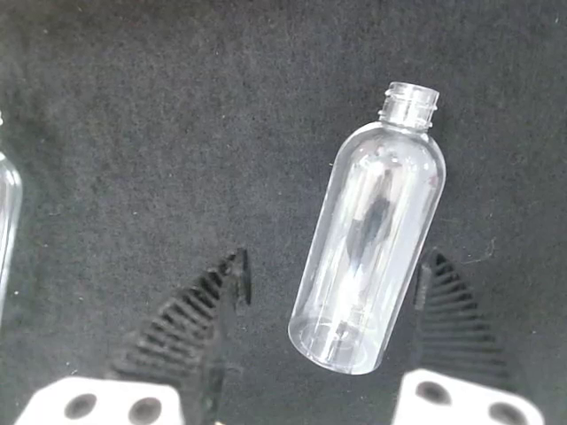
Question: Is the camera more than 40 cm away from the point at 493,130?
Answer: nope

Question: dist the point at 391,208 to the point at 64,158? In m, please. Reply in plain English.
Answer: The Euclidean distance from the point at 391,208 to the point at 64,158 measures 0.132 m.

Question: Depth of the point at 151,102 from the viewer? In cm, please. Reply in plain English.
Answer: From the viewpoint of this photo, the point at 151,102 is 16.1 cm away.

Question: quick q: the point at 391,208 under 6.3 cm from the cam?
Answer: nope

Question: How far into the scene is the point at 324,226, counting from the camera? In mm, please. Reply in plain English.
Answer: The point at 324,226 sits 155 mm from the camera.

